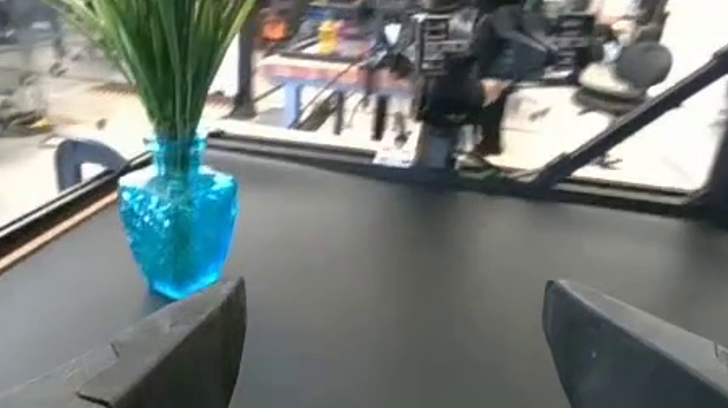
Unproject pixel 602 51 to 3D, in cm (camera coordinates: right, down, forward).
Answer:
(24.4, -15.7, 54.3)

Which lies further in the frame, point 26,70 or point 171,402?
point 26,70

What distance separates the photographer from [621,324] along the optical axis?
0.269 ft

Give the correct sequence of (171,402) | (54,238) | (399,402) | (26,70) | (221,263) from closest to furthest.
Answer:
(171,402) → (399,402) → (221,263) → (54,238) → (26,70)

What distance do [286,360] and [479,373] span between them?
134 mm

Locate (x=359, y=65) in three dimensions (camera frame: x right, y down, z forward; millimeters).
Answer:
(-18, -477, 1821)

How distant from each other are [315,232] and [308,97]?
4.564ft

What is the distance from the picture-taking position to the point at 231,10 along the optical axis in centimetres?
34.6

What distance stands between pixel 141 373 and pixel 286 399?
0.283 meters

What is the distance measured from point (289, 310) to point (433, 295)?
126mm

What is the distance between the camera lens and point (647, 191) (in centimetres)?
71.9

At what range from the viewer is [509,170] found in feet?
2.409

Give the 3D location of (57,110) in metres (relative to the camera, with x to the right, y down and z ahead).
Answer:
(-2.346, -0.712, 3.961)

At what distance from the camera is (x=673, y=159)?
741 millimetres

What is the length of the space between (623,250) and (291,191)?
0.383 m

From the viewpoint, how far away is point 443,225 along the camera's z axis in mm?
590

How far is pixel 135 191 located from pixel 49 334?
11.7 cm

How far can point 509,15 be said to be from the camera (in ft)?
1.656

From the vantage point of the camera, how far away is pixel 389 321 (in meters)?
0.413

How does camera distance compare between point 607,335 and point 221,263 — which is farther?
point 221,263

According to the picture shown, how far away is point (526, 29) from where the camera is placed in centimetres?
49.4

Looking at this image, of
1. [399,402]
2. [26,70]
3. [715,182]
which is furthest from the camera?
[26,70]

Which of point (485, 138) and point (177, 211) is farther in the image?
point (485, 138)
